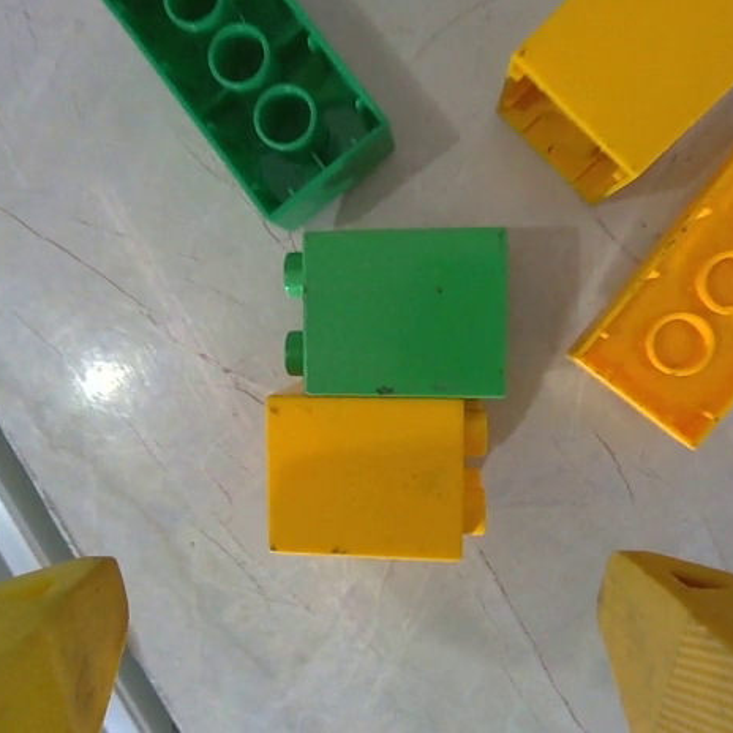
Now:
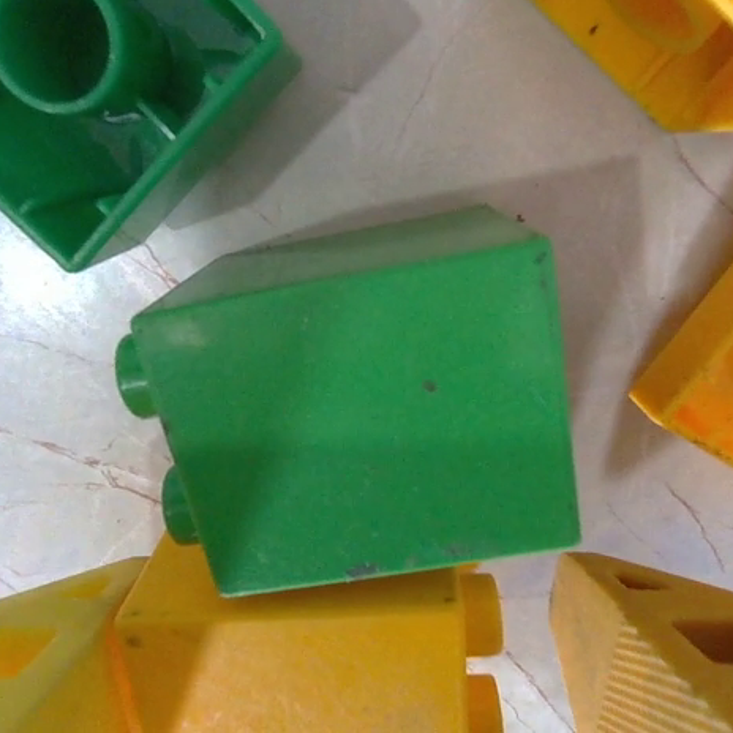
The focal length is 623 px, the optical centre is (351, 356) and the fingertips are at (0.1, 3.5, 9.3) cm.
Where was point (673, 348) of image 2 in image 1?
[590, 326]
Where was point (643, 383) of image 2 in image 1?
[573, 346]
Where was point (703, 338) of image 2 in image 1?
[604, 314]
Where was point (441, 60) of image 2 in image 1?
[468, 157]
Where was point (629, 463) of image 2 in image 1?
[569, 412]
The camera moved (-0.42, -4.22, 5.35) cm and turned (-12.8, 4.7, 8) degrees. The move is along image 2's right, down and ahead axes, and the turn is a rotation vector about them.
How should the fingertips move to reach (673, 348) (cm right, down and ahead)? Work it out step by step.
In image 1: (590, 326)
Lens distortion: small
With the camera's turn undone = (590, 326) rotated by (12.8, -4.7, -8) degrees = (525, 155)
Shift in y = 155 − 348 = -193 px
Pixels from centre = 155 − 356 = -201 px
Depth = (focal length × move down − pixels from centre × move ahead) / shift = (623 × (-4.22) − (-201) × 5.35) / (-193) = (-2629.06 − (-1075.35)) / (-193) = -1553.71 / (-193) = 8.1 cm
Right of the camera = (x − centre x) × depth / focal length = (673 − 351) × 8.1 / 623 = 4.2 cm
Down from the camera = (y − centre y) × depth / focal length = (348 − 356) × 8.1 / 623 = -0.1 cm
From the fingertips = (right, down, depth) − fingertips = (4.2, -0.1, 8.1) − (0.1, 3.5, 9.3) = (4.1, -3.6, -1.2) cm
Between the fingers? no
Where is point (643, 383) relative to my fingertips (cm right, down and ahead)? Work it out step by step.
In image 1: (573, 346)
Lens distortion: small
With the camera's turn undone = (573, 346) rotated by (12.8, -4.7, -8) degrees = (510, 178)
Shift in y = 178 − 383 = -205 px
Pixels from centre = 178 − 356 = -178 px
Depth = (focal length × move down − pixels from centre × move ahead) / shift = (623 × (-4.22) − (-178) × 5.35) / (-205) = (-2629.06 − (-952.3)) / (-205) = -1676.76 / (-205) = 8.2 cm
Right of the camera = (x − centre x) × depth / focal length = (643 − 351) × 8.2 / 623 = 3.8 cm
Down from the camera = (y − centre y) × depth / focal length = (383 − 356) × 8.2 / 623 = 0.4 cm
From the fingertips = (right, down, depth) − fingertips = (3.8, 0.4, 8.2) − (0.1, 3.5, 9.3) = (3.7, -3.1, -1.1) cm
Between the fingers? no
